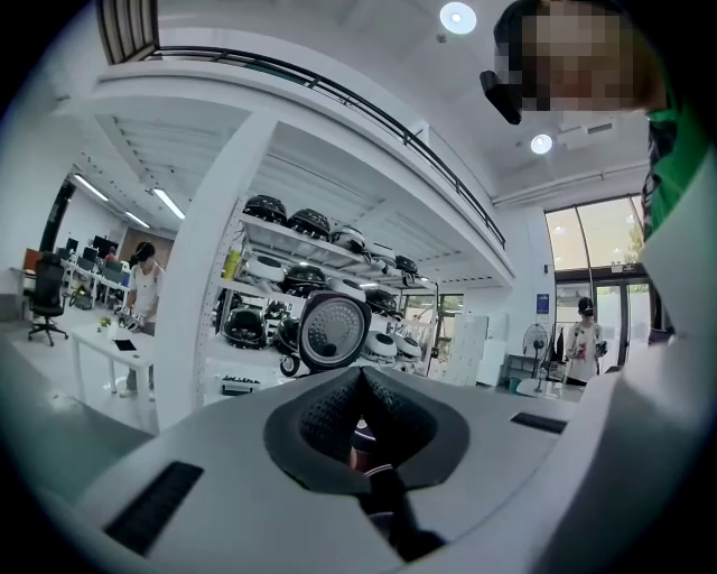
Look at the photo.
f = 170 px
**Question:** Is pixel (x=354, y=341) further back in the scene than pixel (x=486, y=247)? Return a boolean.
**Answer:** false

**Question:** am i right that the raised rice cooker lid at (x=333, y=331) is further from camera than pixel (x=465, y=308)
Return a boolean.
**Answer:** false

**Question:** which one is more distant pixel (x=336, y=317) or pixel (x=294, y=281)
**Answer:** pixel (x=294, y=281)

**Question:** Distance, the raised rice cooker lid at (x=333, y=331) to pixel (x=294, y=281)? Write numbers in words.
**Answer:** sixty-nine centimetres

**Question:** From where this photo was taken, how far away is pixel (x=455, y=353)? Write numbers in words.
**Answer:** four hundred ten centimetres

